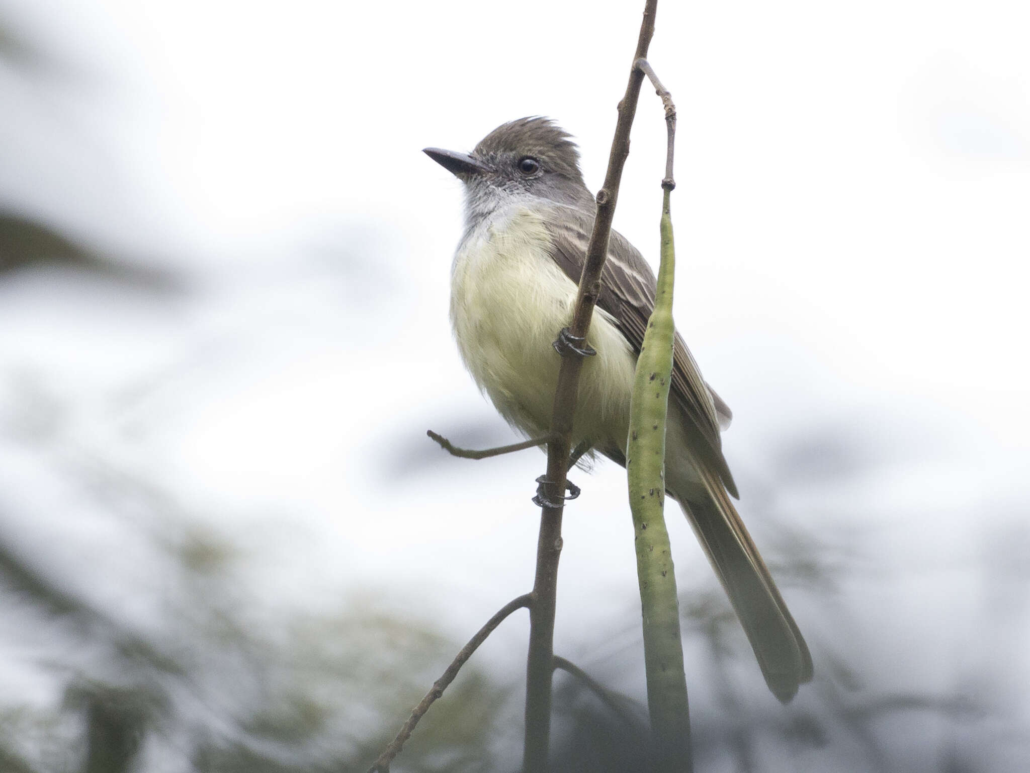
[request] What is the distance between the camera and the surface at (658, 566)?
(1) 104.7 centimeters (2) 23.8 centimeters (3) 49.9 centimeters (4) 11.3 centimeters
[reply] (2)
[request] Say the depth of the surface at (684, 377).
(1) 73.2 centimeters (2) 126.0 centimeters (3) 42.5 centimeters (4) 216.9 centimeters
[reply] (3)
[request] Looking at this photo, would you say the surface at (647, 520) is nearer to the camera than the bird seen at (523, 356)?
(1) Yes (2) No
[reply] (1)
[request] Please determine how far apart the bird seen at (523, 356) and the surface at (684, 377) are.
(1) 9.6 centimeters (2) 37.4 centimeters (3) 18.9 centimeters (4) 4.9 centimeters
[reply] (4)
[request] How far does the camera sit from the surface at (608, 404)?
(1) 20.3 centimeters (2) 41.7 centimeters
[reply] (2)
[request] how far away is the surface at (658, 566) from the surface at (608, 404)
(1) 18.1 centimeters (2) 26.2 centimeters (3) 12.5 centimeters (4) 8.6 centimeters
[reply] (1)
